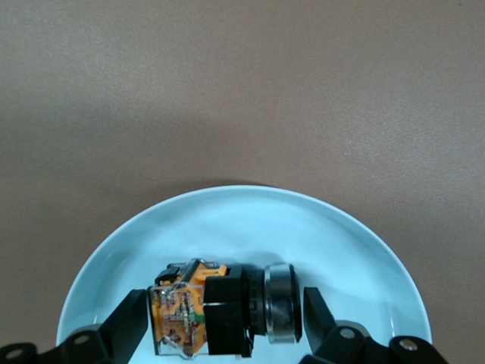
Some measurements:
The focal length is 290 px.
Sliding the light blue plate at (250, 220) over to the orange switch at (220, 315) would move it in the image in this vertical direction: down.
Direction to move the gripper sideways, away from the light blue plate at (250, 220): left.
